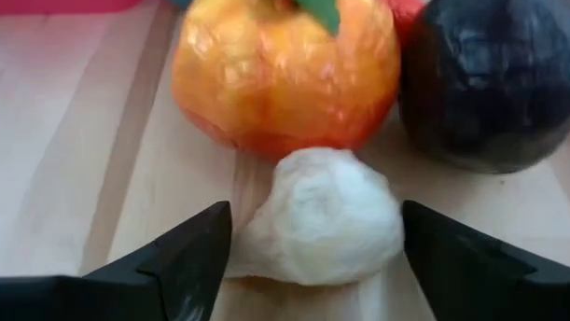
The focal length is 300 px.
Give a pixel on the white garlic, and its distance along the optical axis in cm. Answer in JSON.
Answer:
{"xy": [325, 218], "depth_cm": 7.7}

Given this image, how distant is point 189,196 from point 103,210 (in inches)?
1.37

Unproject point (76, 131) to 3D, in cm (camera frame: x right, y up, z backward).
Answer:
(-10.0, 1.4, -14.3)

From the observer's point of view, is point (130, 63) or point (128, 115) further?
point (130, 63)

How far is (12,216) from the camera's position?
0.394 feet

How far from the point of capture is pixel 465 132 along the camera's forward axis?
91 mm

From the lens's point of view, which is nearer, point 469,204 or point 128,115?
point 469,204

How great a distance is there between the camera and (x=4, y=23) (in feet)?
0.63

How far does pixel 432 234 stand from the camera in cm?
8.4

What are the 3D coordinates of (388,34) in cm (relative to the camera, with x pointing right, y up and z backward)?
(3.2, 3.9, -9.4)

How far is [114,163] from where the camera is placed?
0.13 m

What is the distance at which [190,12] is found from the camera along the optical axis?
9.4 centimetres

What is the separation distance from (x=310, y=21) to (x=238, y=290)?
3.51 inches

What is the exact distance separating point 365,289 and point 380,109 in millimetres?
62

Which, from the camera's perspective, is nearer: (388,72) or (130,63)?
(388,72)

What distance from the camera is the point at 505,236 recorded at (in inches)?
4.41

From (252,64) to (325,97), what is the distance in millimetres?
23

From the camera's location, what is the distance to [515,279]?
57 millimetres
